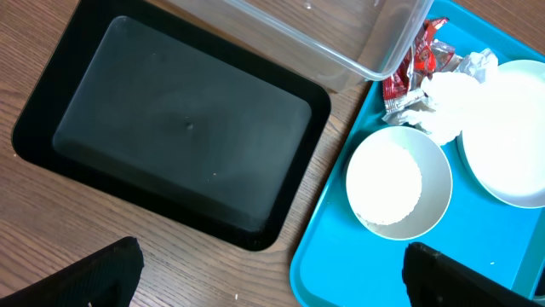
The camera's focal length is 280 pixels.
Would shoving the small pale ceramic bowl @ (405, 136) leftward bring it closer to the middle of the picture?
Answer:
Yes.
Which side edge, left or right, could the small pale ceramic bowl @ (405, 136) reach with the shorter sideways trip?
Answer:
Right.
